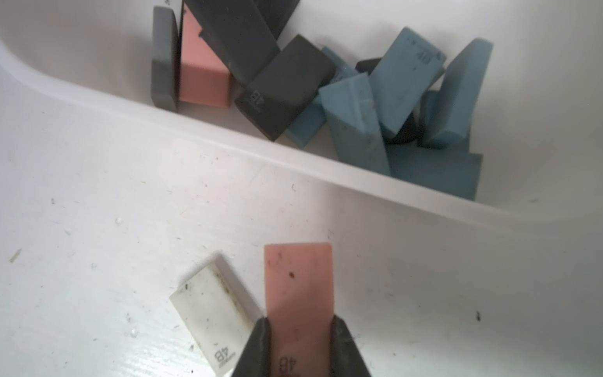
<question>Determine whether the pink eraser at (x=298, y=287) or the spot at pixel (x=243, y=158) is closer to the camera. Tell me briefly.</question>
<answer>Should be the pink eraser at (x=298, y=287).</answer>
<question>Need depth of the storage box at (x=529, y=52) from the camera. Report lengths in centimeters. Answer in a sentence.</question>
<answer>It's roughly 14.5 centimeters from the lens.</answer>
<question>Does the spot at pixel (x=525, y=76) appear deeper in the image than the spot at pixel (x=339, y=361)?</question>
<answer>yes</answer>
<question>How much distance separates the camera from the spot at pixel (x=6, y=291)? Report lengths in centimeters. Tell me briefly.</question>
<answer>About 13.7 centimeters.</answer>
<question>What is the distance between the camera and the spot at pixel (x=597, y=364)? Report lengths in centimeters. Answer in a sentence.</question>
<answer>It's about 13.9 centimeters away.</answer>
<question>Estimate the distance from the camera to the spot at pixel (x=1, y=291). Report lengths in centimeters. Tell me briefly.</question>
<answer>About 13.7 centimeters from the camera.</answer>
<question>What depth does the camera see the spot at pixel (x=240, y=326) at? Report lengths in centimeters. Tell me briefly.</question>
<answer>Close to 12.9 centimeters.</answer>
